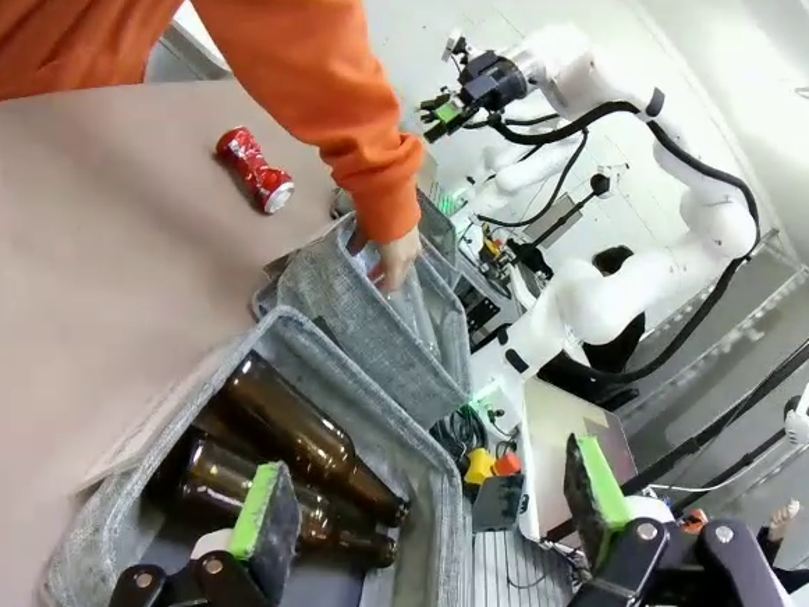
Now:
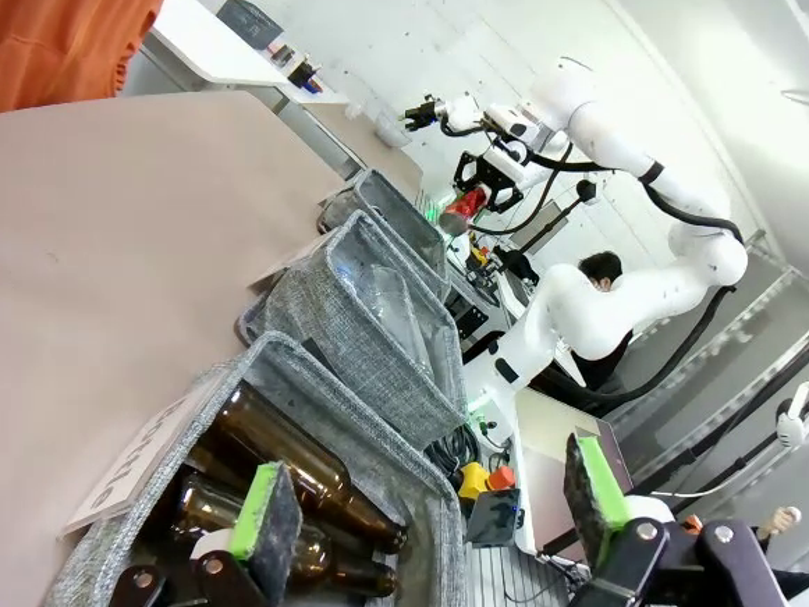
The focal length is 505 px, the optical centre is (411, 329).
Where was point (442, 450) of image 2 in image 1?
[449, 435]
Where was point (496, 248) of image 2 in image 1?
[509, 241]
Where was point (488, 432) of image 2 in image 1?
[495, 420]
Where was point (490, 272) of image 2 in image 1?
[503, 264]
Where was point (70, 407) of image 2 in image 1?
[87, 373]
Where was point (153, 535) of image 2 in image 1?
[162, 490]
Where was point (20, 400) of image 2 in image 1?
[39, 365]
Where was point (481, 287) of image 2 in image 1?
[493, 279]
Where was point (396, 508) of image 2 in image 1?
[399, 483]
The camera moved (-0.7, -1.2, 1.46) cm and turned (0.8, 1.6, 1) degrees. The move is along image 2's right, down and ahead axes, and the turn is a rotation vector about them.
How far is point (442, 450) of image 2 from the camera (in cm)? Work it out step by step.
Match in image 1: (449, 435)
Lens distortion: small
With the camera's turn undone = (449, 435) rotated by (-0.8, -1.6, -1) degrees = (437, 442)
Disparity in y = 442 - 450 = -8 px, too small to triangulate
Depth by eye ~ 88.1 cm
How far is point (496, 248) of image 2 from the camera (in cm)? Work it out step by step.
Match in image 1: (509, 241)
Lens distortion: small
With the camera's turn undone = (509, 241) rotated by (-0.8, -1.6, -1) degrees = (493, 247)
Disparity in x = 493 - 496 = -3 px, too small to triangulate
Depth by eye ~ 272.7 cm
